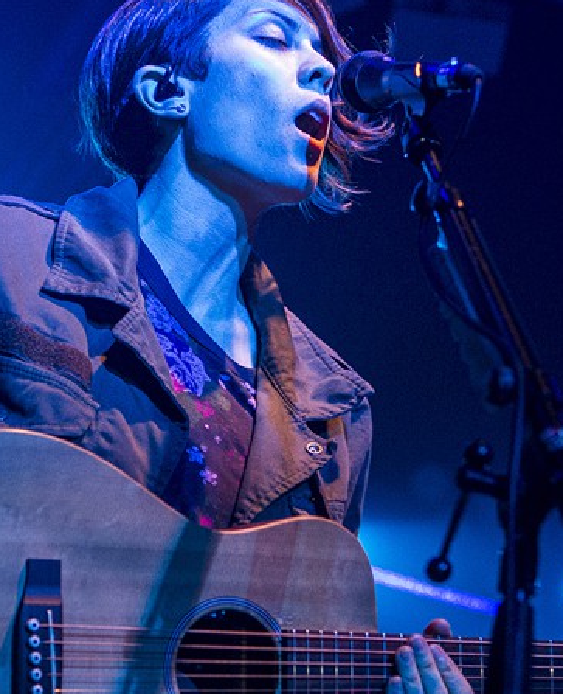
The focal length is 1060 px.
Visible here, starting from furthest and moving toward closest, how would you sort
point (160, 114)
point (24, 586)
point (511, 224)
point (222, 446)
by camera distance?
1. point (511, 224)
2. point (160, 114)
3. point (222, 446)
4. point (24, 586)

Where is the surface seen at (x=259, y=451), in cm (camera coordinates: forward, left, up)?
(245, 5, -24)

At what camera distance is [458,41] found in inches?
236

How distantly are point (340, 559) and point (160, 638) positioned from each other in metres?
0.49

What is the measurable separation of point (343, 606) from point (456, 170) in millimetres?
4553

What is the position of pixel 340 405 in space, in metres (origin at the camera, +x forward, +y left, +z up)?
(2.81, -0.16, -0.16)

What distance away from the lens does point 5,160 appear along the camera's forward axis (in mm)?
6014

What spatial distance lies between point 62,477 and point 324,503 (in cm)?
82

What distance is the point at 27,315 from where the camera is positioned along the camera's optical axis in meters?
2.27

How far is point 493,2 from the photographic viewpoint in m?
5.94

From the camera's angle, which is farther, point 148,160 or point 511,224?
point 511,224

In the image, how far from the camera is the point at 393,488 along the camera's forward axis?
311 inches

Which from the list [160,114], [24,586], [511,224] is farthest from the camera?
[511,224]

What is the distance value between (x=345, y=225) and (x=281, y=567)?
4.35 meters

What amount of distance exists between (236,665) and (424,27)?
456cm

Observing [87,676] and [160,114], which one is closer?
[87,676]

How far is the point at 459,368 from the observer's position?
7.30 m

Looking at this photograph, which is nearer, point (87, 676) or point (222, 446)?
point (87, 676)

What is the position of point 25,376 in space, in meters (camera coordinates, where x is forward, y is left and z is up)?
(2.19, 0.53, -0.06)

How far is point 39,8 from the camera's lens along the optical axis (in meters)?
5.39

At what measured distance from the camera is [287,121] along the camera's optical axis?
8.92 ft

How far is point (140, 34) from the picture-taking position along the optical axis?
310 centimetres

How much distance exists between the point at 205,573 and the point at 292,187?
1.08m
